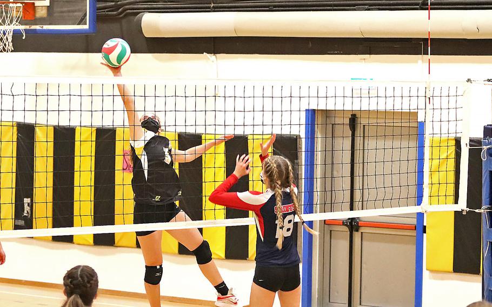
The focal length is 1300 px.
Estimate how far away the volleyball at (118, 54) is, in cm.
1039.1
